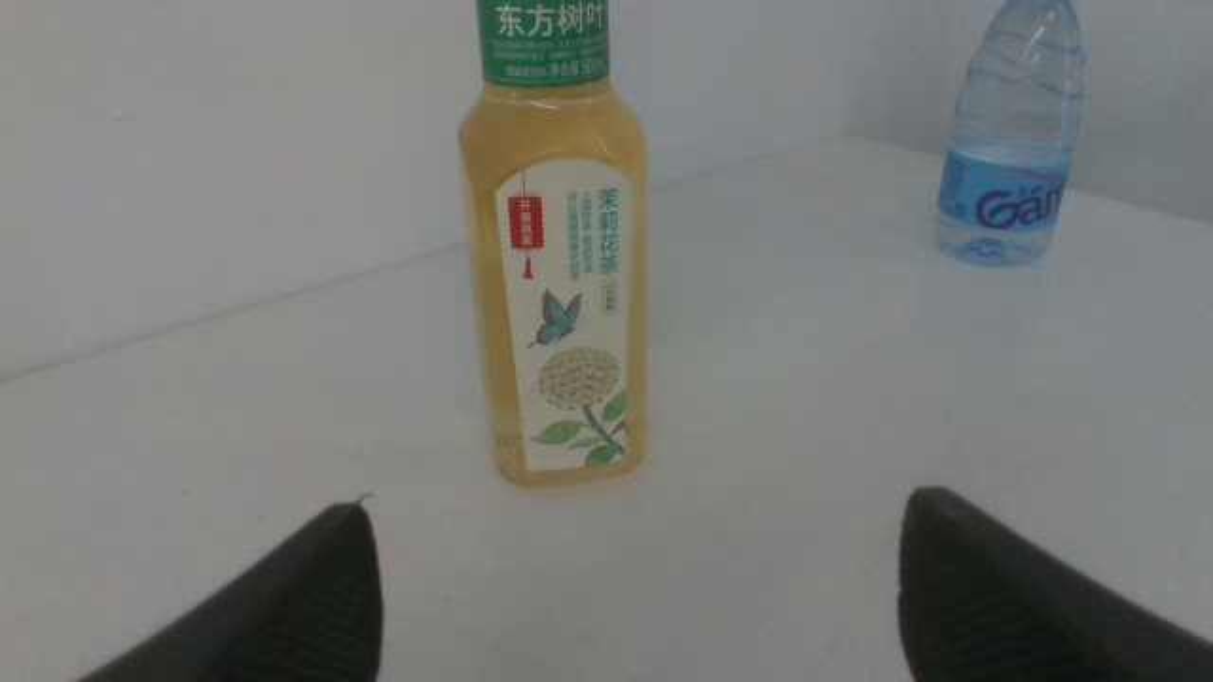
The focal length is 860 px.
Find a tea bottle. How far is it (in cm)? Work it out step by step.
Pixel: (554, 285)
Opposite edges: (471, 244), (646, 239)
Apparent size = √((646 − 471)² + (244 − 239)²) = 175 px
Physical size ≈ 5.7 cm
Depth = focal length × physical size ÷ apparent size = 860 × 5.7 ÷ 175 = 28.0 cm
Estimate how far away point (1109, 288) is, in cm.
46.1
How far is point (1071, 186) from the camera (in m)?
0.745
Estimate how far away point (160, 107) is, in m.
0.406
